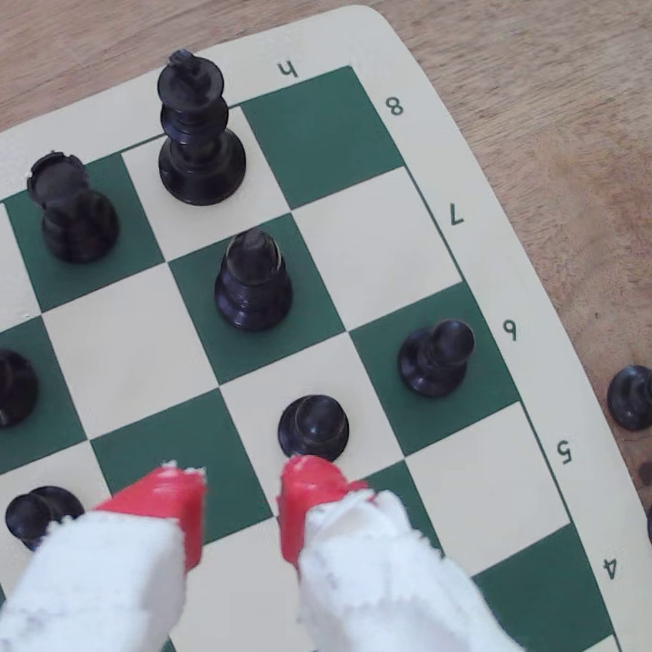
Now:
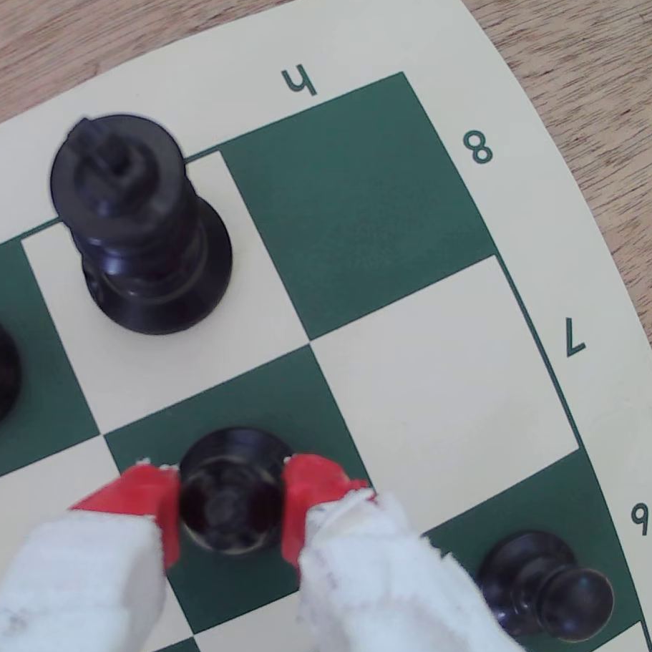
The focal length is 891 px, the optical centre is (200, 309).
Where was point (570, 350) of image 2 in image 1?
[453, 222]
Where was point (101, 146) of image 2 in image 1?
[187, 59]
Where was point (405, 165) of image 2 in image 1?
[349, 116]
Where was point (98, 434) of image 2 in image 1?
[164, 261]
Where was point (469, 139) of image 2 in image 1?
[389, 102]
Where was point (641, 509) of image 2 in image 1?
[510, 323]
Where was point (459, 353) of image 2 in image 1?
[381, 221]
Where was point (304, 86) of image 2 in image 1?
[291, 72]
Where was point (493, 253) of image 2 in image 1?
[402, 165]
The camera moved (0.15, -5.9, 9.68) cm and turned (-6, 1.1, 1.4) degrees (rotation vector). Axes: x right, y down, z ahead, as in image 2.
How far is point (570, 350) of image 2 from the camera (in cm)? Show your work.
Same point in image 1: (453, 222)
Lens distortion: too large to triangulate
Depth ≈ 14.4 cm
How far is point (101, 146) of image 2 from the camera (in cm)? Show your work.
Same point in image 1: (187, 59)
Lens distortion: too large to triangulate
Depth ≈ 8.8 cm
